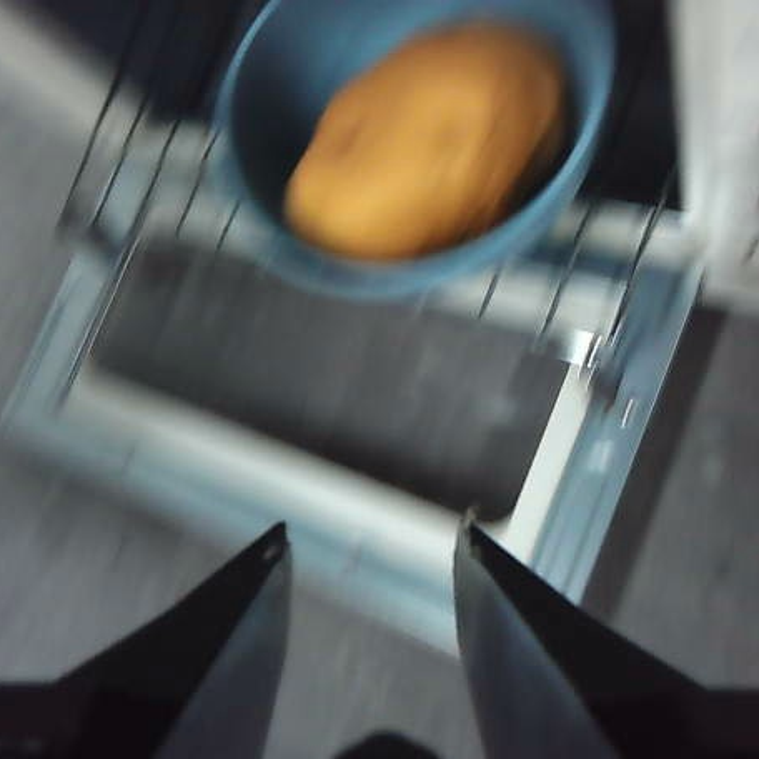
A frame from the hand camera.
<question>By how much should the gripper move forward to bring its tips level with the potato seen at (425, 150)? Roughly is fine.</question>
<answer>~10 centimeters</answer>
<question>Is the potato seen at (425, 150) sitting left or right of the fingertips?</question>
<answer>right</answer>
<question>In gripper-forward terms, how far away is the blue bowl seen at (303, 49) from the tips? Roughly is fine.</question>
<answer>~18 centimeters</answer>
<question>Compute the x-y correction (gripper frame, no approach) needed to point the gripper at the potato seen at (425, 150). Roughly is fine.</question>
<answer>right: 1 centimeter; up: 6 centimeters</answer>
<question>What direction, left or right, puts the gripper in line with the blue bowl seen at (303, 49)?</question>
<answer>left</answer>
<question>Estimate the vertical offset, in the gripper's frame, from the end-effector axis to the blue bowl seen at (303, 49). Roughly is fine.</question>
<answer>up: 9 centimeters</answer>
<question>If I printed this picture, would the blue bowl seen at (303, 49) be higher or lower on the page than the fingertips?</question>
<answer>higher</answer>
